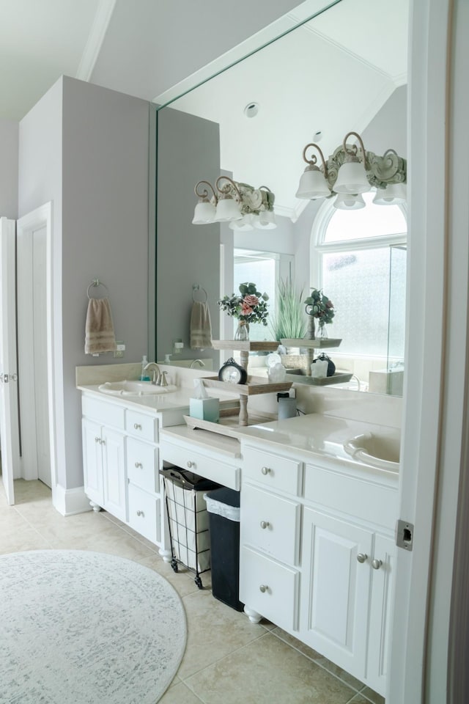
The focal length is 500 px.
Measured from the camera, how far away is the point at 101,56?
3764mm

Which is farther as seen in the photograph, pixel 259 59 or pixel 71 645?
pixel 259 59

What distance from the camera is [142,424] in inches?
109

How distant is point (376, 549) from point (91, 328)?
7.66 ft

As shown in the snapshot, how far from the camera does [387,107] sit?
215 centimetres

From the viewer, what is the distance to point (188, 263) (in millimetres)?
3381

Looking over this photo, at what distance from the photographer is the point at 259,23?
2.60m

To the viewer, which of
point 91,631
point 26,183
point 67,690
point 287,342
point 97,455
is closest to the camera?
point 67,690

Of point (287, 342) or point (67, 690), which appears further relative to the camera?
point (287, 342)

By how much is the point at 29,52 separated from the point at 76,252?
6.21 ft

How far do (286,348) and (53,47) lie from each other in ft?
10.4

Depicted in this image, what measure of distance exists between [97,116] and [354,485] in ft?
9.70

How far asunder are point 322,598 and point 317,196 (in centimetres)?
174

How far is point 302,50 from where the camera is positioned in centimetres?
252

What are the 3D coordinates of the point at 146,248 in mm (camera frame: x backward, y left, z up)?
(-3631, 635, 752)

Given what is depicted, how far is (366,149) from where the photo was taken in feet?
7.25

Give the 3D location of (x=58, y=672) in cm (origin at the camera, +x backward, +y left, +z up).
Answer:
(-192, 68, -123)

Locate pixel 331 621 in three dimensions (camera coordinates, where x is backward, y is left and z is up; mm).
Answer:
(-1777, -345, -956)

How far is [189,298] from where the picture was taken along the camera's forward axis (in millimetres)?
3410

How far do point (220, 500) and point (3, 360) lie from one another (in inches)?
83.6

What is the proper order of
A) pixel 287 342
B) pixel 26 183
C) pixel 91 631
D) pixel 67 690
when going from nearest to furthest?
pixel 67 690
pixel 91 631
pixel 287 342
pixel 26 183

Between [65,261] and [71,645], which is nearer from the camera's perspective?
[71,645]

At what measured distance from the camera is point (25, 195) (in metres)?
3.89
